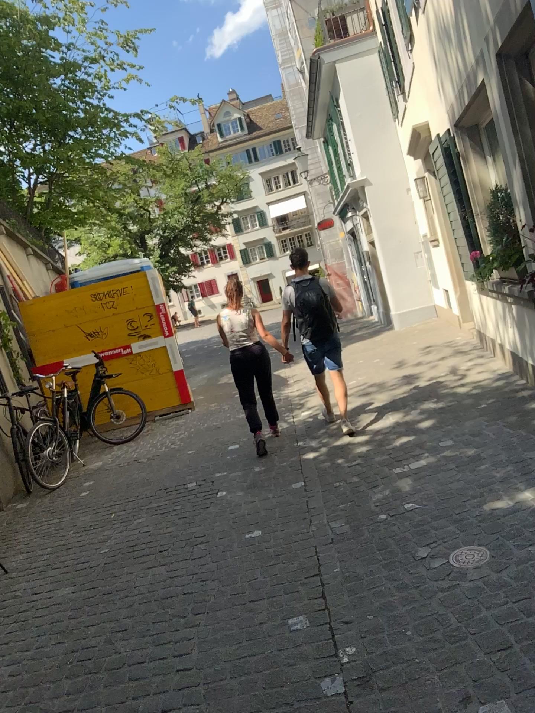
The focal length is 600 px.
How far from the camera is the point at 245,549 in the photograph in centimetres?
353

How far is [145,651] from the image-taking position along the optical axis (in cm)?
267

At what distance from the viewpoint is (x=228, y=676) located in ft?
7.77

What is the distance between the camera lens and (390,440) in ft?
15.8

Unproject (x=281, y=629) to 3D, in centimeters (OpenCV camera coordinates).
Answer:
(6, 120, 260)

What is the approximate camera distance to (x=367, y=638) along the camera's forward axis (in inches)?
94.0

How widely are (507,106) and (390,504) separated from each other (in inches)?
104

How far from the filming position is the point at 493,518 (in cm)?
303

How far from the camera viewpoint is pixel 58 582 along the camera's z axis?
11.9 feet

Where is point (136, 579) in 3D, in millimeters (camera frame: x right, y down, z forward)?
(-757, 1290, 3430)

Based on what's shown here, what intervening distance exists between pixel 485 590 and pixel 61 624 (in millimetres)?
2107

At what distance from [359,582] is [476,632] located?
0.67 meters

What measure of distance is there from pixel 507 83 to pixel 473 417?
2.40 m

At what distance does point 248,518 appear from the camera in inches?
157

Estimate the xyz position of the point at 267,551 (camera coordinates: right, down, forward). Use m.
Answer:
(-0.01, 1.12, 3.41)

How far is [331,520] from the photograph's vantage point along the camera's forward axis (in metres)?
3.60
